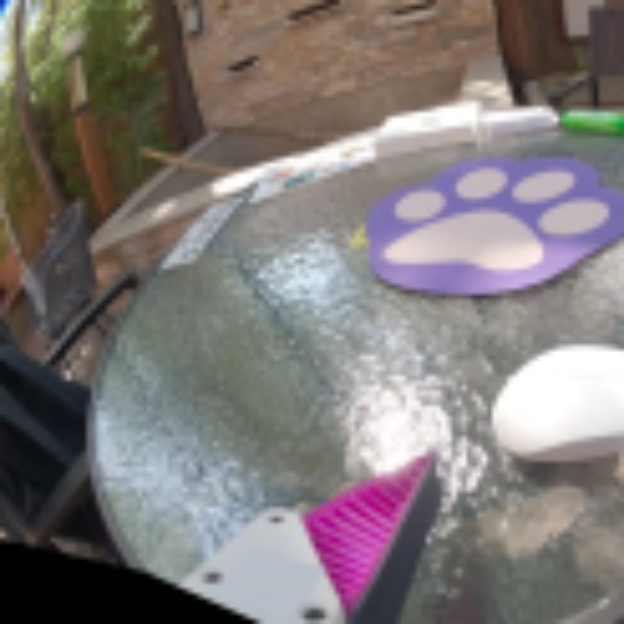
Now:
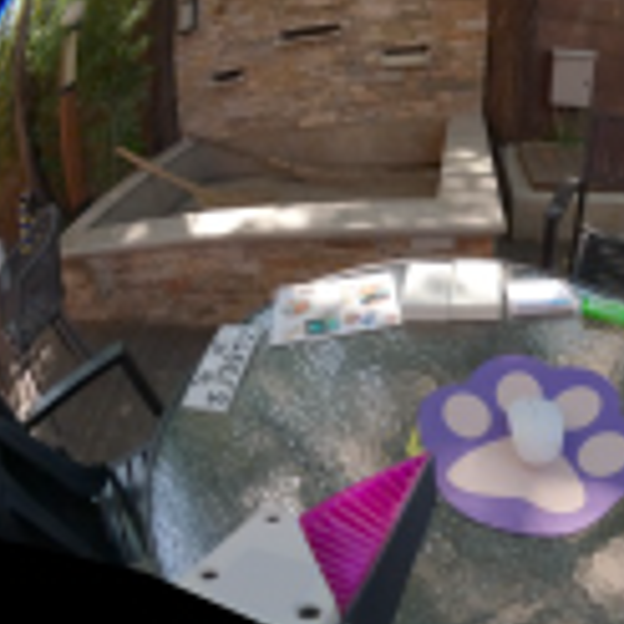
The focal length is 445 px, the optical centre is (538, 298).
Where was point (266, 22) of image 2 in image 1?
[272, 8]
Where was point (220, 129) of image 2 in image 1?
[244, 115]
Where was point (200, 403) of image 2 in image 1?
[175, 261]
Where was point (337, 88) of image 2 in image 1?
[352, 56]
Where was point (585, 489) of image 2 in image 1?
[545, 248]
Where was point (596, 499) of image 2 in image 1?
[556, 256]
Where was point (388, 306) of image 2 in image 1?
[364, 153]
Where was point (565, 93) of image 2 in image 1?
[580, 25]
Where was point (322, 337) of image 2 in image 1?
[298, 188]
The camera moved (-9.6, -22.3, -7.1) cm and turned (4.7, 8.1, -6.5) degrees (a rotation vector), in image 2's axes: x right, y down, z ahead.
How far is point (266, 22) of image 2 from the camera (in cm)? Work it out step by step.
Match in image 1: (272, 8)
Lens distortion: too large to triangulate
Depth ~ 229.4 cm
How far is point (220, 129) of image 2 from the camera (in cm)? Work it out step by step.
Match in image 1: (244, 115)
Lens distortion: too large to triangulate
Depth ~ 267.1 cm
